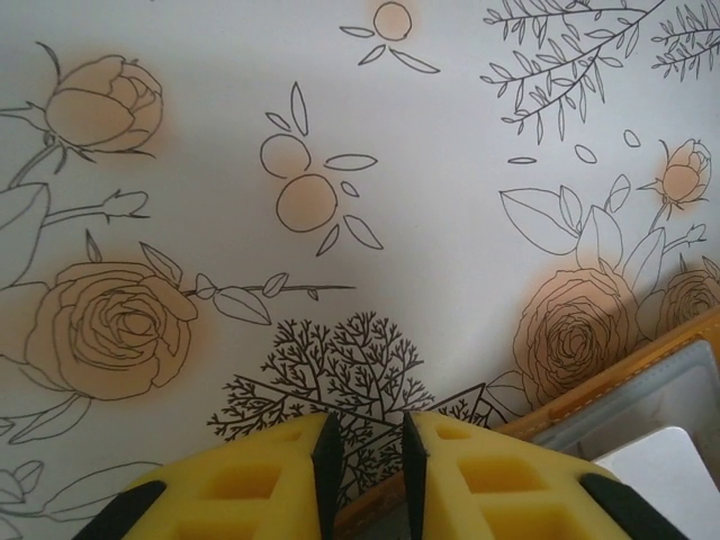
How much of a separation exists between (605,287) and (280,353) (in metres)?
0.085

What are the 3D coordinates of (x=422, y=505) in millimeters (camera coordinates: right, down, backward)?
(11, 43, -79)

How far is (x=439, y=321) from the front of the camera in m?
0.100

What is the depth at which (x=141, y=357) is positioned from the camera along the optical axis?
0.082m

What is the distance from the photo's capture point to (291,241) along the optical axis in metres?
0.089

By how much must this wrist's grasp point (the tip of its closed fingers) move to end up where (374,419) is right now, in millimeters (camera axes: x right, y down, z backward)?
(0, -1, -3)

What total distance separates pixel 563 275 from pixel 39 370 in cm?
11.4

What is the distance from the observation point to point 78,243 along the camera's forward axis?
77 mm

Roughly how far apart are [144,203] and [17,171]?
20mm

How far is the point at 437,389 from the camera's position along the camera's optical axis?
0.332 feet

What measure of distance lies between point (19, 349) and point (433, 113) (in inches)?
3.61

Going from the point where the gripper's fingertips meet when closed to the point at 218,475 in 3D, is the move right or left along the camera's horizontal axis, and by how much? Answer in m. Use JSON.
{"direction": "left", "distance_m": 0.025}

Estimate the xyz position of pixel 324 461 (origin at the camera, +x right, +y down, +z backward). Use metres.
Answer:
(-0.007, 0.034, -0.078)

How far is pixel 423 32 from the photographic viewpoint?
0.307 ft

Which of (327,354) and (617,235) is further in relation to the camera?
(617,235)

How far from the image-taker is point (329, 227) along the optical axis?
0.297ft

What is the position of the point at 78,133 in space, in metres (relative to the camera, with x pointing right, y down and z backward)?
(-0.050, -0.024, -0.076)

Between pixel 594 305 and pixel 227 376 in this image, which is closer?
pixel 227 376

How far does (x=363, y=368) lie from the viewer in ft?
0.313

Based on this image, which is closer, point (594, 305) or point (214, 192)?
point (214, 192)

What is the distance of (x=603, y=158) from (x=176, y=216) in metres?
0.102

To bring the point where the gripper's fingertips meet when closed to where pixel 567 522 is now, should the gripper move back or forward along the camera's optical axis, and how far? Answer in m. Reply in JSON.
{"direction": "back", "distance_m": 0.038}

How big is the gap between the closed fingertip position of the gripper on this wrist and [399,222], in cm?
4.5

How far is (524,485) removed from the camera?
68 millimetres

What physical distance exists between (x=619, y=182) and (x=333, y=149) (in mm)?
76
